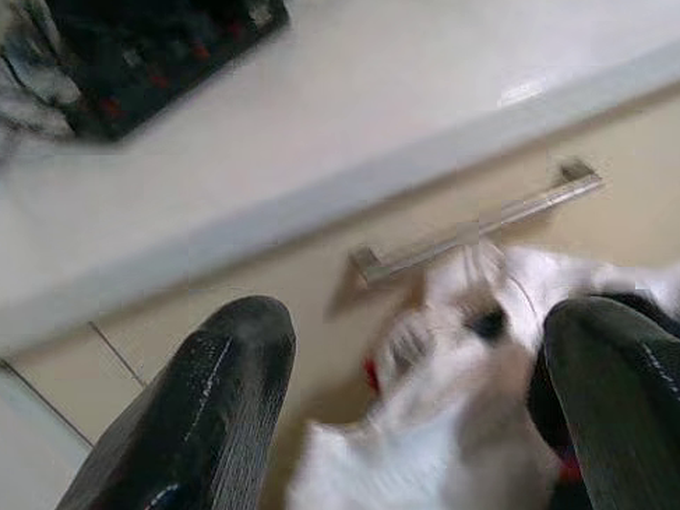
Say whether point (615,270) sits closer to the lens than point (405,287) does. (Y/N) Y.
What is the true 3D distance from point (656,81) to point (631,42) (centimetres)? 4 centimeters.
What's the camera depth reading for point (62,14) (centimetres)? 59 centimeters.
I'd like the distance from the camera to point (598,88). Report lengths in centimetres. 38 centimeters.
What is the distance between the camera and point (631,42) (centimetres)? 37 centimeters.
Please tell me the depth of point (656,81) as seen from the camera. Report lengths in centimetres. 39 centimeters.
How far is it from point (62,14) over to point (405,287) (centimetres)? 45 centimeters.
